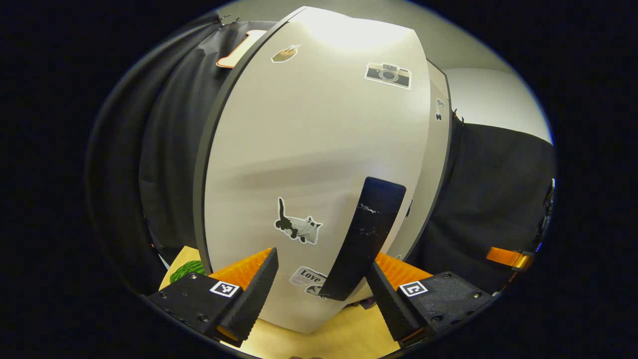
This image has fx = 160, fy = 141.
nearest pick (pixel column 407, row 276, pixel column 344, row 140) = pixel column 407, row 276
nearest pick (pixel column 188, row 171, pixel column 387, row 289) = pixel column 387, row 289
nearest pick (pixel column 205, row 109, pixel column 367, row 275) = pixel column 367, row 275
straight-line distance pixel column 205, row 109 to pixel column 387, row 289 = 63.9 cm
measured distance pixel column 367, row 275 to pixel column 407, row 276 = 4.0 cm
pixel column 314, row 156 / pixel column 344, row 140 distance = 2.7 cm
pixel column 314, row 156 camera depth = 12.5 cm
